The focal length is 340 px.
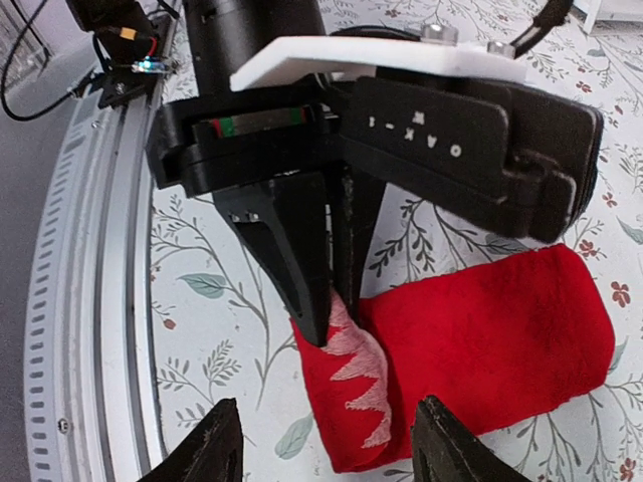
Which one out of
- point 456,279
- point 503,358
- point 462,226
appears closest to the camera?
point 503,358

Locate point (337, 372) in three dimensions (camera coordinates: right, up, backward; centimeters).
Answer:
(0.6, -5.3, -12.9)

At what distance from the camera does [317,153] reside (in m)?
0.105

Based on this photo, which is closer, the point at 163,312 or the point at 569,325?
the point at 569,325

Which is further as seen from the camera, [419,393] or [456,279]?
[456,279]

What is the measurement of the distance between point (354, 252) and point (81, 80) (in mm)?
460

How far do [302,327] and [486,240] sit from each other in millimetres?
114

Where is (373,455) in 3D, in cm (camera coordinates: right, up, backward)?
(1.9, -8.1, -11.0)

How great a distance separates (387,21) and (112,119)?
29.6 cm

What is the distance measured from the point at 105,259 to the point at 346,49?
0.224 meters

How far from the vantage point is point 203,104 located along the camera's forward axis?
0.087 m

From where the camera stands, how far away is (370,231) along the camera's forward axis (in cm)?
13.1

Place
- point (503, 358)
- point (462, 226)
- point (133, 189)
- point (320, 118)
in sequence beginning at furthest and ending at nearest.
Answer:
point (133, 189) > point (462, 226) > point (503, 358) > point (320, 118)

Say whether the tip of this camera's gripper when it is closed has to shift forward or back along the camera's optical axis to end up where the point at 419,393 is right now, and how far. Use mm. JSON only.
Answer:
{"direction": "forward", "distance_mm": 49}

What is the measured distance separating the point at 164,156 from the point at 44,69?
2.069 feet

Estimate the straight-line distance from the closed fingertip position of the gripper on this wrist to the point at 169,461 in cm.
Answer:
4.9

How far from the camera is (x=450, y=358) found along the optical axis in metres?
0.146

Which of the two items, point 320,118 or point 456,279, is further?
point 456,279

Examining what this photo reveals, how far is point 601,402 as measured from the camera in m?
0.127

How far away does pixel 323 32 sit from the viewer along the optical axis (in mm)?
120

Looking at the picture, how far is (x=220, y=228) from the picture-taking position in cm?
20.7

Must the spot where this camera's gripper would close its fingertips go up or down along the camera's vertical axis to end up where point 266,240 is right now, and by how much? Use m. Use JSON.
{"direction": "up", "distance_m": 0.052}

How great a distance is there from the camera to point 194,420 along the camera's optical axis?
0.509 feet

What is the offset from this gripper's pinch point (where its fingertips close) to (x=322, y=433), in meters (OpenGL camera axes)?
(-0.002, -0.027, -0.031)

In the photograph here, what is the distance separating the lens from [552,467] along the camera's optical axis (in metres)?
0.118

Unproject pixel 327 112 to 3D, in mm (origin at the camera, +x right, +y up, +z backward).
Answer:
(1, 41, -107)

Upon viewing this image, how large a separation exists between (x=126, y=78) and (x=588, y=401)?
47.3cm
